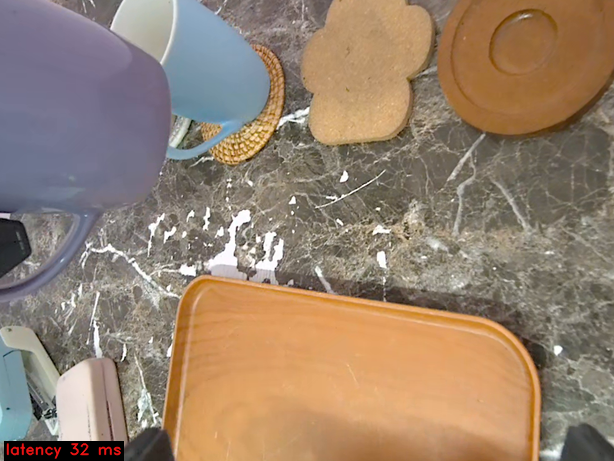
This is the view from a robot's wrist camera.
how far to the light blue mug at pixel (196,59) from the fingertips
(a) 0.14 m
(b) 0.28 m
(b)
